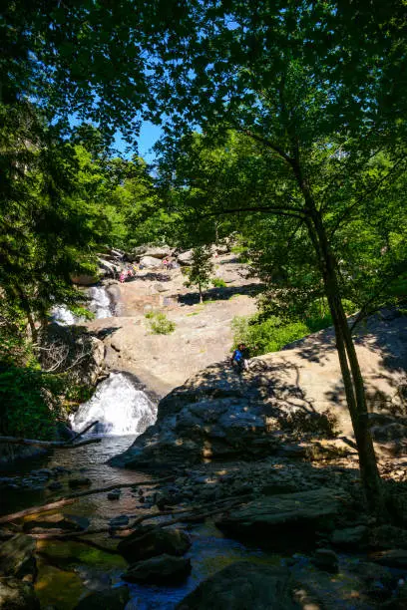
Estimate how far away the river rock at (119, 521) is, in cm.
613.7
